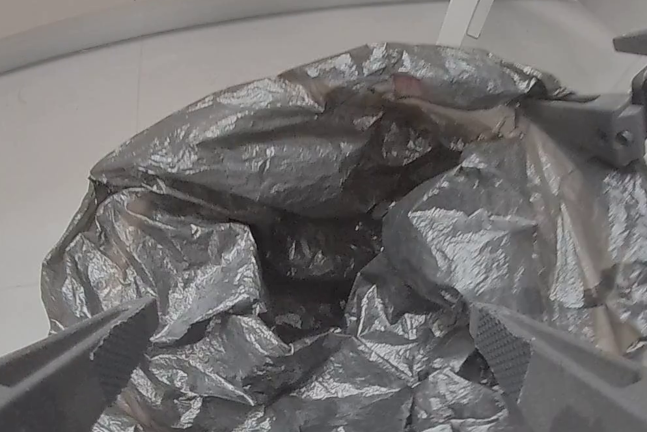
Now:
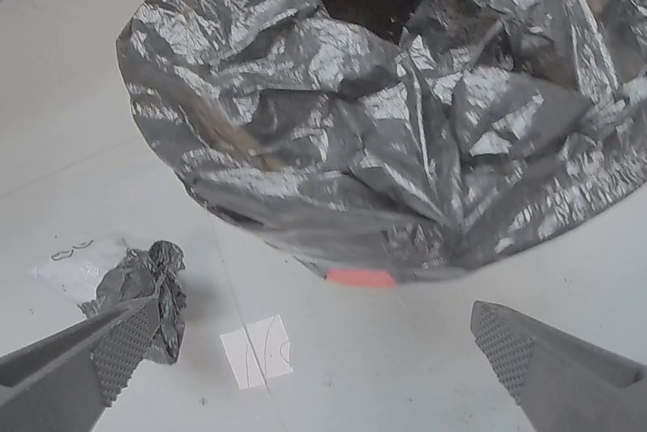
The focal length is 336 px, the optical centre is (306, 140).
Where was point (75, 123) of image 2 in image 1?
[34, 243]
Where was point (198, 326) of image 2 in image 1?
out of view
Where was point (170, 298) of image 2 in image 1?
out of view
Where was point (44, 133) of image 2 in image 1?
[2, 244]
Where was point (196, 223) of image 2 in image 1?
hidden
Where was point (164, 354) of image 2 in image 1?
out of view
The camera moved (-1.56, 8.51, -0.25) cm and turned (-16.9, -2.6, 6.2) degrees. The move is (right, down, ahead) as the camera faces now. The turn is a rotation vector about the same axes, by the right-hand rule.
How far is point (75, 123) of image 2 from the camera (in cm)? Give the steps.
Same point in image 1: (34, 243)
Lens distortion: too large to triangulate
Depth ≈ 41.1 cm
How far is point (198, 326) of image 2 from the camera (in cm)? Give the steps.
Same point in image 1: out of view, so can't triangulate
Depth ≈ 31.9 cm
